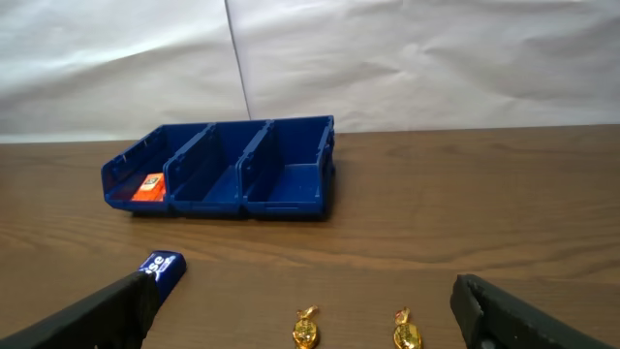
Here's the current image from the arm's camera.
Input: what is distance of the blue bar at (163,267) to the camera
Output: 12.7 inches
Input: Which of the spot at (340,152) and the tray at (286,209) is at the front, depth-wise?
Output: the tray at (286,209)
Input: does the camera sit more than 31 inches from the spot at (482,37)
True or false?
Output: false
